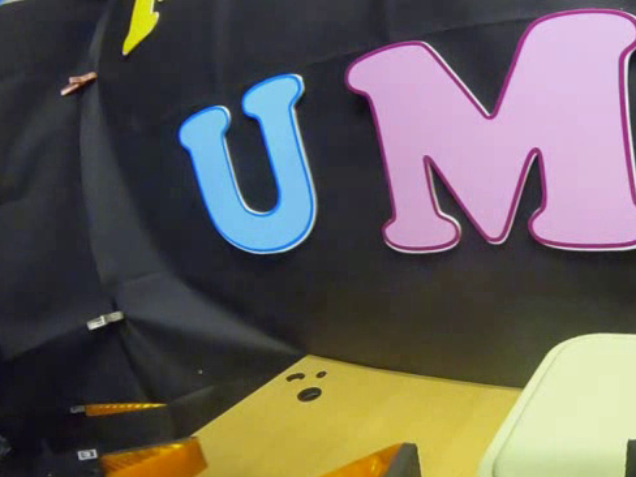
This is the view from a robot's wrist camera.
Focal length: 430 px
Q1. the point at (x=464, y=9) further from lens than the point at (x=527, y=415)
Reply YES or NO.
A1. YES

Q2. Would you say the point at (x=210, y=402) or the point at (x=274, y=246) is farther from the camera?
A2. Of the pair the point at (x=210, y=402) and the point at (x=274, y=246), the one farther out is the point at (x=210, y=402).

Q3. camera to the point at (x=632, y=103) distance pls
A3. The estimated depth of the point at (x=632, y=103) from the camera is 296 millimeters.

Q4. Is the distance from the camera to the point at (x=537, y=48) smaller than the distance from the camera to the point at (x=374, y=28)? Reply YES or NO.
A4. YES

